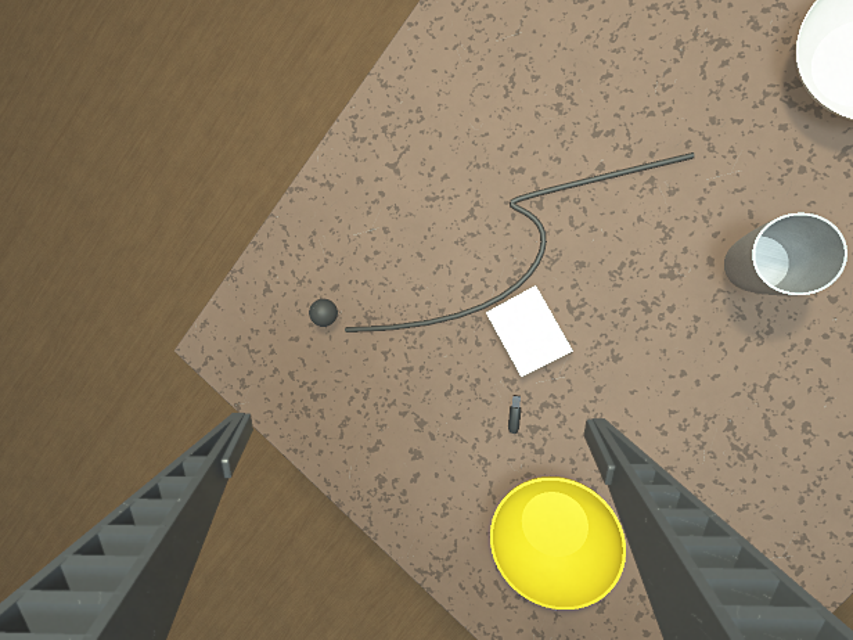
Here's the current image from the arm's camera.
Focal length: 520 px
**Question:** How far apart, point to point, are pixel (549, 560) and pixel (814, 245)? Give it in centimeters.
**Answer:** 38.3

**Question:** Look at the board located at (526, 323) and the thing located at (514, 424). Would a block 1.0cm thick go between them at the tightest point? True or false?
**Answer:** True.

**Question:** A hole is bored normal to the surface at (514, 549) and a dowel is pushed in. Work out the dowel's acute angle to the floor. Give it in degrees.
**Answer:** 37

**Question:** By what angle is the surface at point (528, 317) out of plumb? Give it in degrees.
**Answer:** 90

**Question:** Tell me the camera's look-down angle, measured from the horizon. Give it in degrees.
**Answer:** 78

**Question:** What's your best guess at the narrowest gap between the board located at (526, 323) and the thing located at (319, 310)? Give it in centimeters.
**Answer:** 16.7

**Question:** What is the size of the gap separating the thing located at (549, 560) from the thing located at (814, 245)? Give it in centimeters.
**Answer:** 23.0

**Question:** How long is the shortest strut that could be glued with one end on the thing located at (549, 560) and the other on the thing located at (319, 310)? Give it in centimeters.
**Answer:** 25.7

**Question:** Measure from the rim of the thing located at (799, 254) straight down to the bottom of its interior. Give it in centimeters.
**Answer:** 8.1

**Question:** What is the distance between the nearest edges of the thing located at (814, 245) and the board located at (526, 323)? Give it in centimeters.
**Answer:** 15.9

